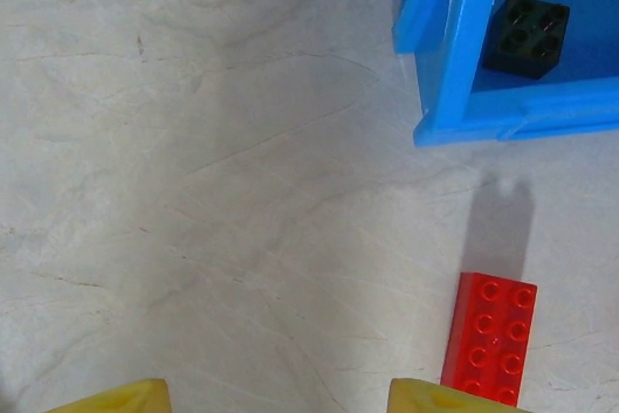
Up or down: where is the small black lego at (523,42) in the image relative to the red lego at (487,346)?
up
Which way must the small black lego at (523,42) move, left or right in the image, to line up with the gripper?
left
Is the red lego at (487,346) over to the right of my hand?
yes
